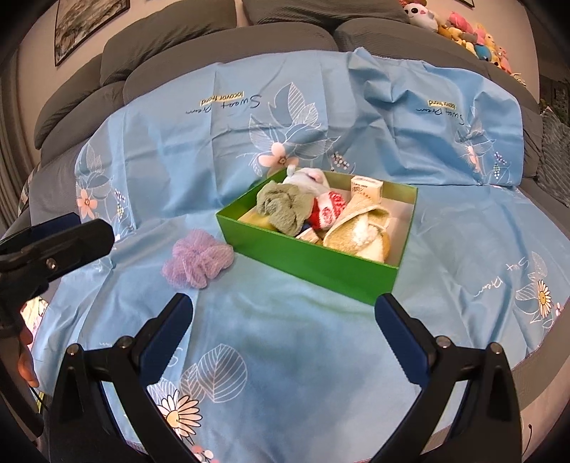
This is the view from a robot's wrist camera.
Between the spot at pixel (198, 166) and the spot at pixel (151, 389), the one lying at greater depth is the spot at pixel (198, 166).
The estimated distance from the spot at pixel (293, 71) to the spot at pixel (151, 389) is 59 cm.
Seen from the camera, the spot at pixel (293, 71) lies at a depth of 37 cm.
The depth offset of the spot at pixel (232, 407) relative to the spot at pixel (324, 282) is -10 cm.
